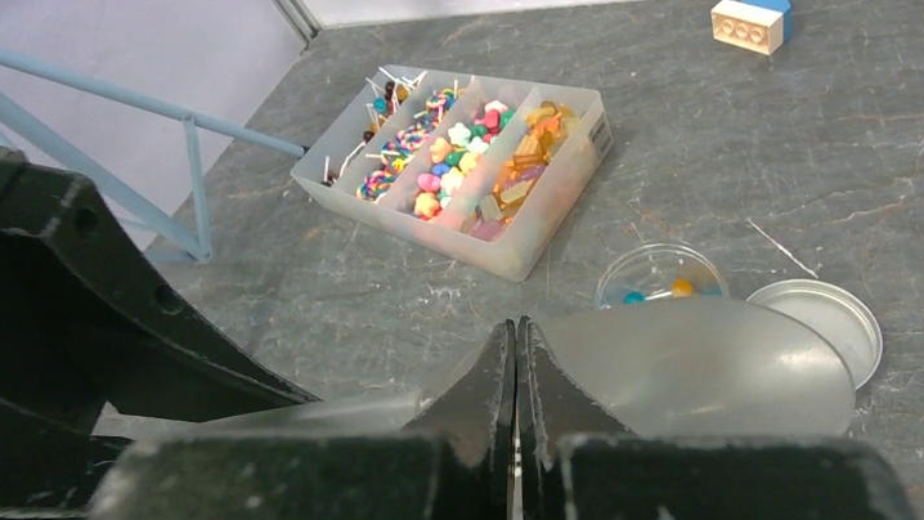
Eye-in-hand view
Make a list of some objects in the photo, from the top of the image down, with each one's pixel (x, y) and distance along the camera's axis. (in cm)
1. wrapped yellow candy: [514, 196], 47.8 cm
2. clear plastic divided box: [512, 256], 43.6 cm
3. clear plastic bowl: [649, 272], 42.4 cm
4. round metal lid: [848, 325], 34.9 cm

